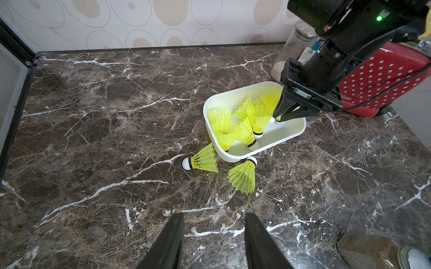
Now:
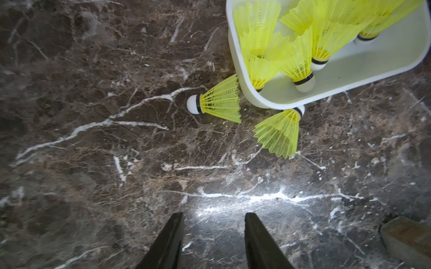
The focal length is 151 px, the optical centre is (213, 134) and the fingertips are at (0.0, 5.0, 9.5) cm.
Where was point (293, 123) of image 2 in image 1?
[250, 169]
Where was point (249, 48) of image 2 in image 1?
[217, 129]
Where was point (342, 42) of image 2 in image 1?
[264, 124]
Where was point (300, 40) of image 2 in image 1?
[243, 124]
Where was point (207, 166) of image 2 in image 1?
[197, 209]
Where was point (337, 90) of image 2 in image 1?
[270, 145]
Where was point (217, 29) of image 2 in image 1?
[198, 121]
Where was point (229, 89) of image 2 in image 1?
[208, 151]
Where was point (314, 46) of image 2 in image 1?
[252, 126]
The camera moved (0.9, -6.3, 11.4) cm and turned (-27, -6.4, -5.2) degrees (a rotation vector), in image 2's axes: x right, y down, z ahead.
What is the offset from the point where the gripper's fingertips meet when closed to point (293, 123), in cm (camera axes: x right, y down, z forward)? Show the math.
Same point in image 1: (250, 169)
Lens distortion: small
Without the rotation = (250, 169) rotated by (27, 6.4, 5.2) degrees = (269, 101)
Parallax in x = 269 − 293 = -24 px
Pixels from centre = 269 − 213 = 56 px
Depth = (focal length × move right − pixels from centre × move ahead) / parallax = (151 × 0.9 − 56 × 11.4) / (-24) = (135.9 − 638.4) / (-24) = -502.5 / (-24) = 20.9 cm
Right of the camera = (x − centre x) × depth / focal length = (293 − 213) × 20.9 / 151 = 11.1 cm
Down from the camera = (y − centre y) × depth / focal length = (123 − 134) × 20.9 / 151 = -1.5 cm
Offset = (right, down, depth) − fingertips = (11.1, -1.5, 20.9) − (0.0, 5.0, 9.5) = (11.1, -6.5, 11.4) cm
Between the fingers? no
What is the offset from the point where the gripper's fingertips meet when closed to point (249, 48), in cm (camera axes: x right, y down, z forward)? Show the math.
Same point in image 1: (217, 129)
Lens distortion: small
Without the rotation = (217, 129) rotated by (27, 6.4, 5.2) degrees = (240, 52)
Parallax in x = 240 − 249 = -9 px, too small to triangulate
Estimated depth ≈ 19.2 cm
Right of the camera ≈ 4.6 cm
Down from the camera ≈ -10.3 cm
Offset = (right, down, depth) − fingertips = (4.6, -10.3, 19.2) − (0.0, 5.0, 9.5) = (4.6, -15.3, 9.7) cm
Between the fingers? no
